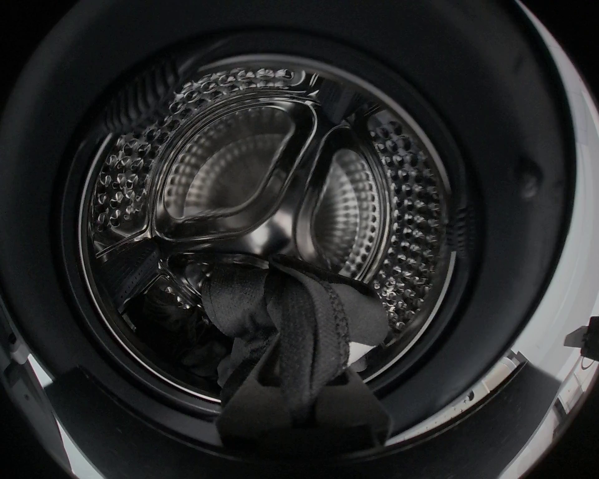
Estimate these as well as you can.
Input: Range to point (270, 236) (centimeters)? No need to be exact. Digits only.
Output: 27
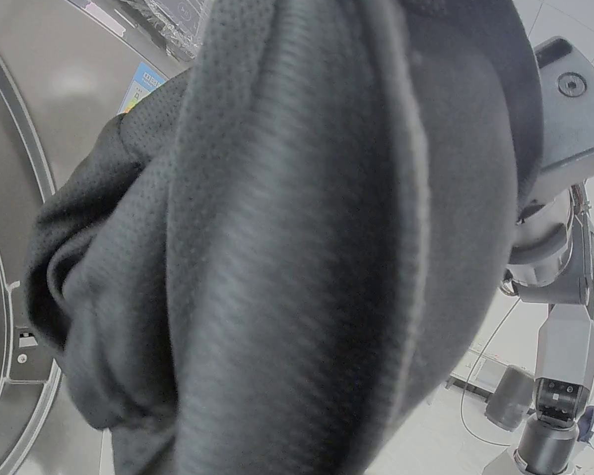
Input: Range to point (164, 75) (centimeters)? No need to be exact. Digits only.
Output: 19
